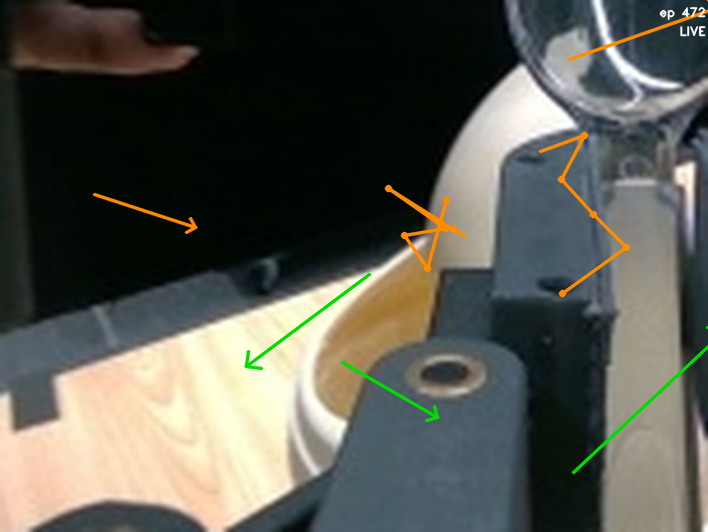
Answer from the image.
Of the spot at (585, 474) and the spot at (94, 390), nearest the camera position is the spot at (585, 474).
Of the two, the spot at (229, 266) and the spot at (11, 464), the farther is the spot at (229, 266).
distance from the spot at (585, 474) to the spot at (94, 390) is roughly 0.53 metres
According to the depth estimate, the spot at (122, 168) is 1.62 metres from the camera.
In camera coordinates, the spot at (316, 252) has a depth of 1.80 metres.
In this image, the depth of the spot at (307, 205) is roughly 1.76 metres.
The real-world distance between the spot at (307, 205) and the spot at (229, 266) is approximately 0.16 metres.
